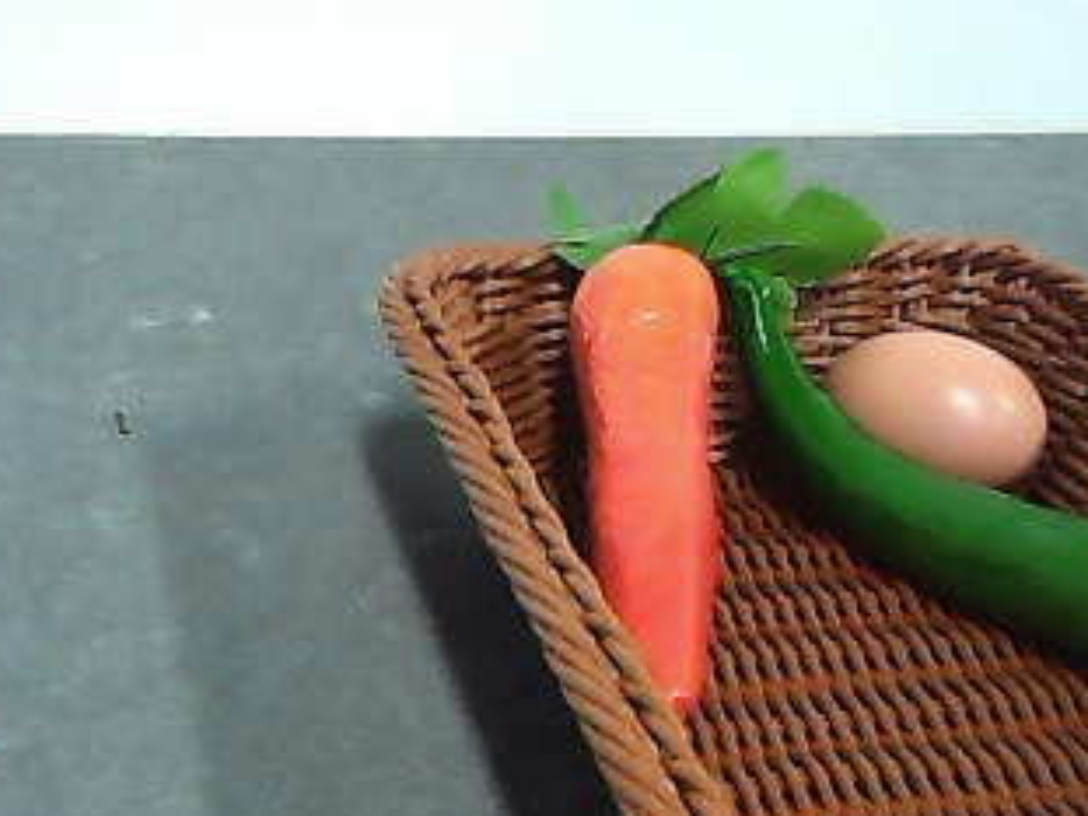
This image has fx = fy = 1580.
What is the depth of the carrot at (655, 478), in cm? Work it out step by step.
True size ≈ 2.8 cm
Edges: (589, 478), (711, 478)
Apparent size = 711 - 589 = 122 px
Depth = focal length · true size / apparent size = 1580 · 2.8 / 122 = 36.3 cm
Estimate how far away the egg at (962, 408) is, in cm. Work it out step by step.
True size ≈ 5.7 cm
Edges: (847, 351), (1041, 448)
Apparent size = √((1041 - 847)² + (448 - 351)²) = 217 px
Depth = focal length · true size / apparent size = 1580 · 5.7 / 217 = 41.5 cm
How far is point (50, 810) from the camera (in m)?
0.326
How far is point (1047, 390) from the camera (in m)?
0.431
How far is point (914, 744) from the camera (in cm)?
34.3
